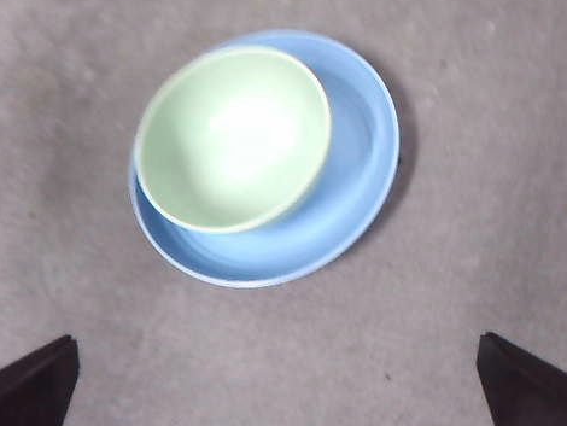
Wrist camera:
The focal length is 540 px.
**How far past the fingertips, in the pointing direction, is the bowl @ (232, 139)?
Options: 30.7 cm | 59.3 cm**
30.7 cm

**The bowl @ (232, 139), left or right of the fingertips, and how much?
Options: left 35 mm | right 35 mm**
left 35 mm

